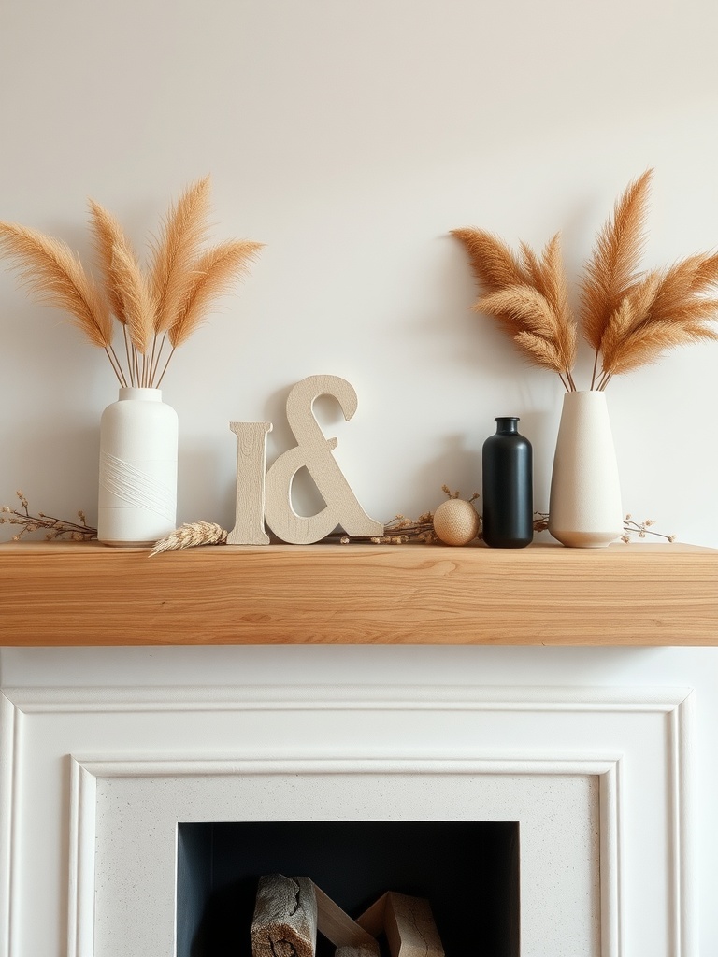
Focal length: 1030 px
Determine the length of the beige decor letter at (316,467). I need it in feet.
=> 0.8
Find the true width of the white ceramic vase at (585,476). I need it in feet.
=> 0.3
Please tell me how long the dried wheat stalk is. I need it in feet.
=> 0.3
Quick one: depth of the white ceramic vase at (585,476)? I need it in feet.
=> 5.0
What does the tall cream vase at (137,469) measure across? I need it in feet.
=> 0.4
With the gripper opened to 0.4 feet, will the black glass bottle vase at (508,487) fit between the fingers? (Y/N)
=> Y
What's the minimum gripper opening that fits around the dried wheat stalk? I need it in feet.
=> 0.1
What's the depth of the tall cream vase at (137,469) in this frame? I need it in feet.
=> 5.0
